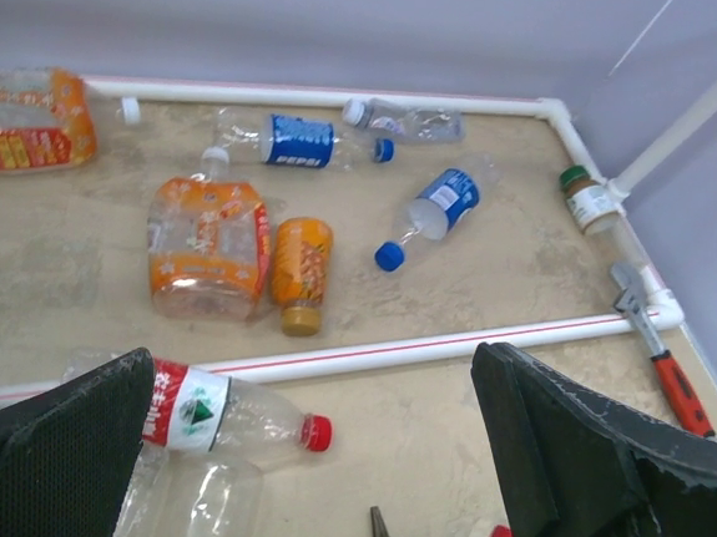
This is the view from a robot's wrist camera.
depth of pixel (606, 72) -> Approx. 34.3 inches.
How far is pixel (449, 406) from me, looking through this camera? -> Approx. 22.4 inches.
Depth of pixel (410, 190) minus depth of pixel (142, 313)? -> Approx. 7.3 inches.
From the camera's point of view, which is nearer: pixel (546, 23) or pixel (279, 288)? -> Pixel (279, 288).
Distance between pixel (410, 190) and pixel (279, 288) please -> Approx. 10.0 inches.
